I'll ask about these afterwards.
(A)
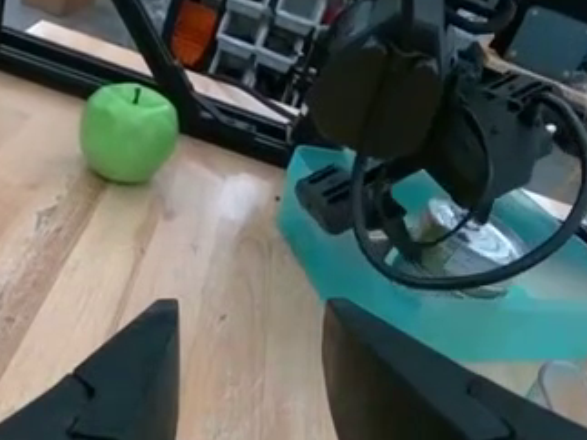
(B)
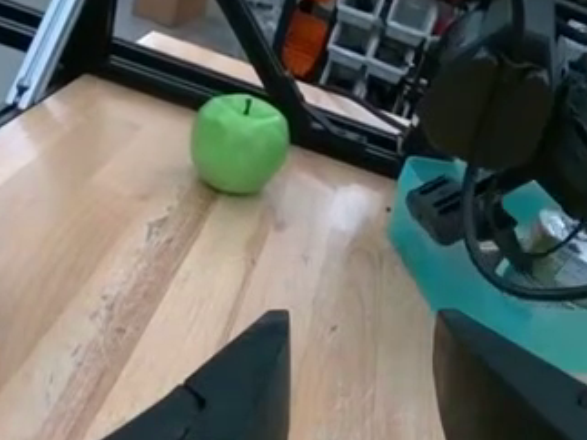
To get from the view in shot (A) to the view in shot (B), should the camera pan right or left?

left

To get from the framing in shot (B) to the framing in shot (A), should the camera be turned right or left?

right

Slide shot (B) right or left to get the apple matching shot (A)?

left

